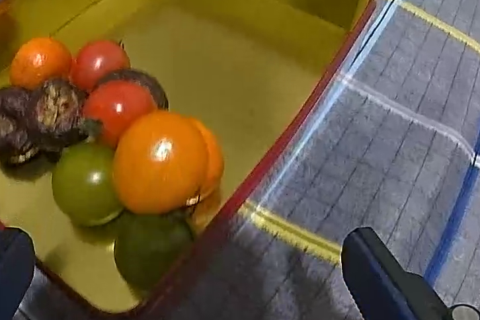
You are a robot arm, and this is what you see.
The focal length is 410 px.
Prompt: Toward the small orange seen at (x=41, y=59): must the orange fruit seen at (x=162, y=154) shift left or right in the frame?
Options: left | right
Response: left

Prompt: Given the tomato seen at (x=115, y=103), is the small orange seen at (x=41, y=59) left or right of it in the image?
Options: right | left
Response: left

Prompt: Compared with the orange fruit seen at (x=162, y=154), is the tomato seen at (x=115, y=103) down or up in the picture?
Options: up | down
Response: up

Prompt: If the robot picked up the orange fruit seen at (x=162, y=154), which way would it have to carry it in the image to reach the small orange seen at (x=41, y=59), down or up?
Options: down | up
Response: up

